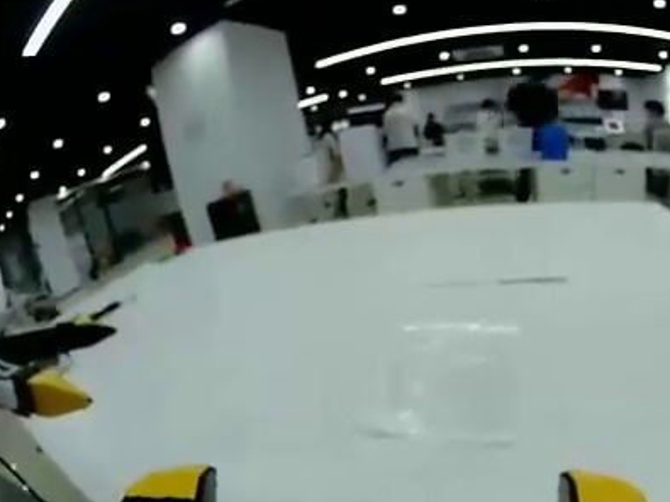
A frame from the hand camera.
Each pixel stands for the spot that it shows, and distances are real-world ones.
Work out how far pixel (x=489, y=92) is from pixel (x=221, y=97). Roughly is fine. Don't use digits.

Four hundred seventy-three centimetres

Depth reading at pixel (x=221, y=97)? Roughly is fine. Don't use digits.

Two hundred sixty-seven centimetres

Please estimate how far pixel (x=228, y=419) lies from pixel (x=161, y=105). Roughly is fine. Don't use digits.

Three hundred thirty-six centimetres

